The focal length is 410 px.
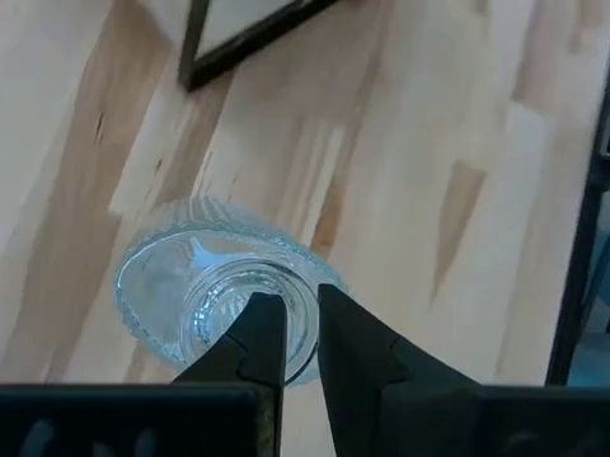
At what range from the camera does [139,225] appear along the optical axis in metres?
0.246

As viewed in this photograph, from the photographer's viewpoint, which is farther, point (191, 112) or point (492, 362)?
point (492, 362)

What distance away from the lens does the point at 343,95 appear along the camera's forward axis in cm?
30.5

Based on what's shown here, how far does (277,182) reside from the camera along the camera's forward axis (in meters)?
0.281

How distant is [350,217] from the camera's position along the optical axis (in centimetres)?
29.9

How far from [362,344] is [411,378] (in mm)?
13

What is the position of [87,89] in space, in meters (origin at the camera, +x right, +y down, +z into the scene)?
(-0.134, -0.086, 0.241)

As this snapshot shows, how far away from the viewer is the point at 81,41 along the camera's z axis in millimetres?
242

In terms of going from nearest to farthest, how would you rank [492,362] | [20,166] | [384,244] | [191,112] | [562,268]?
[20,166], [191,112], [384,244], [492,362], [562,268]

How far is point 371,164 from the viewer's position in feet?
1.011

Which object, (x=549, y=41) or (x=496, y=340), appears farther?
(x=549, y=41)

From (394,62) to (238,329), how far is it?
29.7 centimetres

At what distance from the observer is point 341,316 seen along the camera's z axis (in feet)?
0.282

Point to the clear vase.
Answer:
[220,298]

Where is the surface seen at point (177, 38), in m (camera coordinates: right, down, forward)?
(-0.070, -0.104, 0.220)

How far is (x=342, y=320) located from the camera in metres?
0.084

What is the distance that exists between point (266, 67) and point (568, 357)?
1.109 ft

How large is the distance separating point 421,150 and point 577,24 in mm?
214
